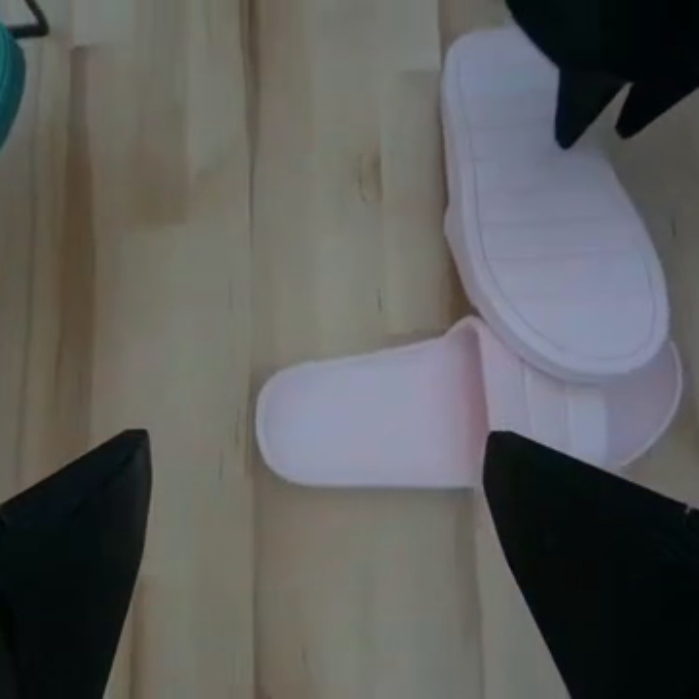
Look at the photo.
(1) Tool tip moves 110 mm along its heading. Still short of the pink slides located at (x=414, y=420) afterwards?
(1) Yes
(2) No
Solution: 1
(2) I need to center on the pink slides located at (x=414, y=420). Shift left or right?
(1) right
(2) left
Solution: 1
